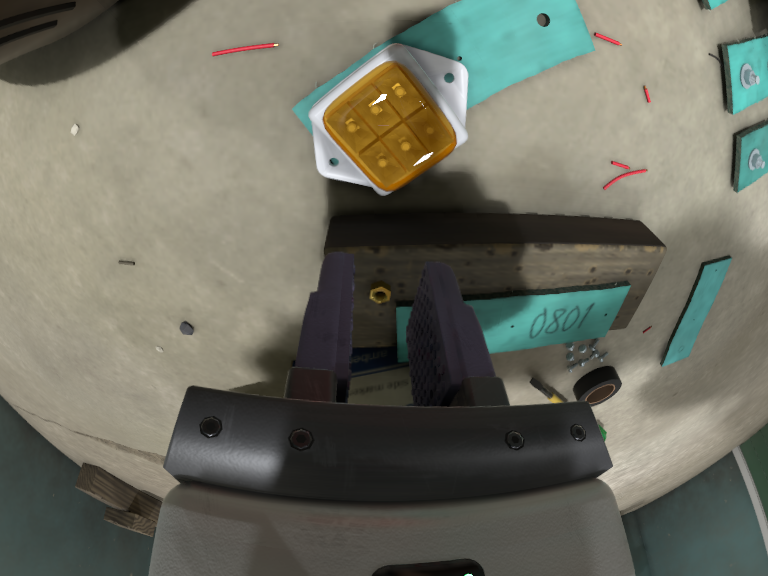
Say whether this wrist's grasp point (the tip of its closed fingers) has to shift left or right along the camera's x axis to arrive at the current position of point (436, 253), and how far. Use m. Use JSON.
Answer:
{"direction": "right", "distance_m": 0.026}

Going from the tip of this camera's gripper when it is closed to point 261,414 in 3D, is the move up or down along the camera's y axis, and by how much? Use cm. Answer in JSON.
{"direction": "down", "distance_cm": 2.1}

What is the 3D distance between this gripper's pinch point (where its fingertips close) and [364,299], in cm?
5.0

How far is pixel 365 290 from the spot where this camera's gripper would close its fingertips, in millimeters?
45

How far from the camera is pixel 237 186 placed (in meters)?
0.171

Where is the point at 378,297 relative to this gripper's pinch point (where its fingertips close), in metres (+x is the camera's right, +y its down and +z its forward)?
(-0.002, 0.002, 0.043)

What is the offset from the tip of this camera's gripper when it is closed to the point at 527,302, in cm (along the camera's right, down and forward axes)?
(8.0, 0.5, 4.7)

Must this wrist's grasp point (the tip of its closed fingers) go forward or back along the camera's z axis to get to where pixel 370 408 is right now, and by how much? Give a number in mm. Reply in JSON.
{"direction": "back", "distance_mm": 66}

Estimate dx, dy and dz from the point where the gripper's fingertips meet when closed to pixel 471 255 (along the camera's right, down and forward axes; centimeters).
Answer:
(4.3, -1.9, 3.2)

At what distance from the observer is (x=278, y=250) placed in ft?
0.654

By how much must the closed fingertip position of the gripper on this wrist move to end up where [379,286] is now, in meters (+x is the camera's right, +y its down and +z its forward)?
(-0.002, -0.004, 0.037)

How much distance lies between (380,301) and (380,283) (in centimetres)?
1.0

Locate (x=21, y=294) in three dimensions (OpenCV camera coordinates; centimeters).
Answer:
(-38.4, 0.7, 21.4)

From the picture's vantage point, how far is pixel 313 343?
0.084 m

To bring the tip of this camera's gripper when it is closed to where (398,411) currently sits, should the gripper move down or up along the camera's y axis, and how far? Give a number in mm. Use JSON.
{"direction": "down", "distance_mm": 22}

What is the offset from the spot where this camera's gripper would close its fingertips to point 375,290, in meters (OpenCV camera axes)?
(-0.004, -0.002, 0.038)

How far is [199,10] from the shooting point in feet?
0.349

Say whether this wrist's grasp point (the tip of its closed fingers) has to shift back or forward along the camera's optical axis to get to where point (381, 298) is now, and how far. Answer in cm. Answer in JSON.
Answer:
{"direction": "forward", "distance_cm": 4.3}
